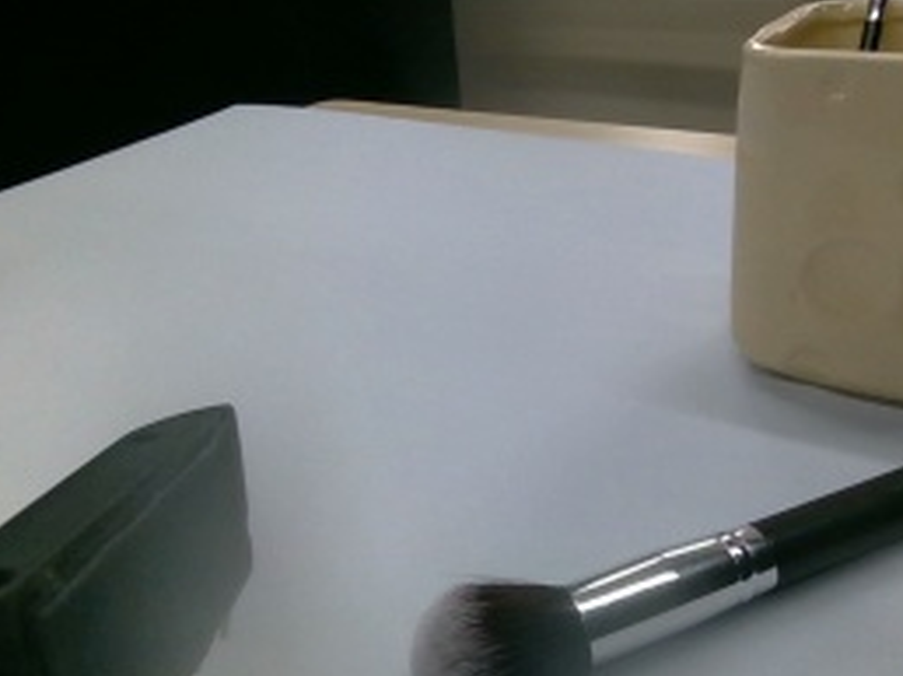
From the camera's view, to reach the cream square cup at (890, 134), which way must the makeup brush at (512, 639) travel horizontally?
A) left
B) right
B
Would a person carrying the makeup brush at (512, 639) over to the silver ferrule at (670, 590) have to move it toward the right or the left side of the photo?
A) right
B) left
A
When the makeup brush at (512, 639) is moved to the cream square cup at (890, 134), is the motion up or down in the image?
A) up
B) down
A
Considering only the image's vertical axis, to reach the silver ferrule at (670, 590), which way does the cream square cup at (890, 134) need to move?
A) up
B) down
B
